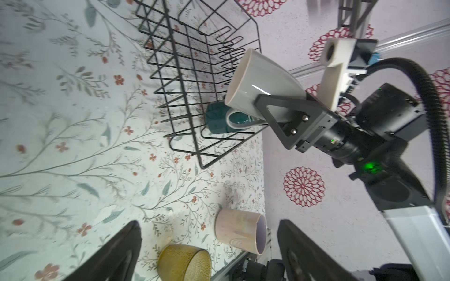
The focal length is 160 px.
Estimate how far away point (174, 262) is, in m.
0.255
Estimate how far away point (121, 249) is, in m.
0.073
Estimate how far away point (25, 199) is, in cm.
16.9
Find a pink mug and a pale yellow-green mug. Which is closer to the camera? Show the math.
Pink mug: pixel (241, 226), depth ≈ 38.6 cm
Pale yellow-green mug: pixel (183, 260), depth ≈ 24.9 cm
Compare the depths: 24.9 < 38.6
Closer to the camera: pale yellow-green mug
